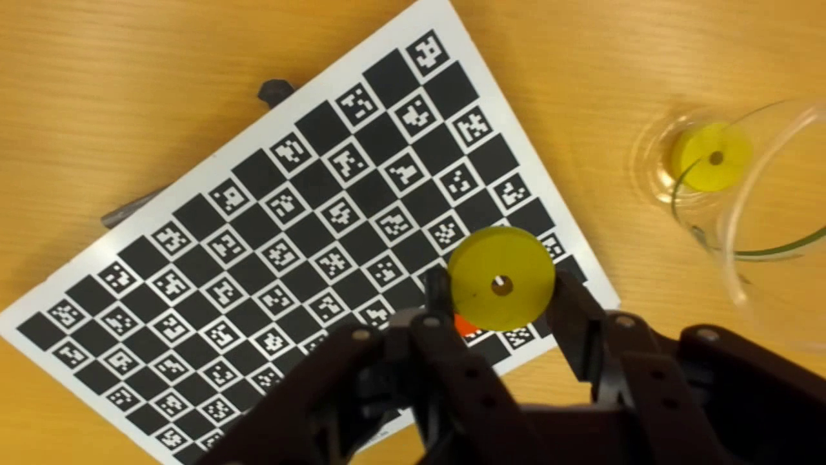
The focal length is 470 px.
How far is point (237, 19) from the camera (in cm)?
23.1
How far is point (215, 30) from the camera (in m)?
0.232
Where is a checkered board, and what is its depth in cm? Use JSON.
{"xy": [285, 244], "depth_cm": 25.1}
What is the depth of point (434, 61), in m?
0.217
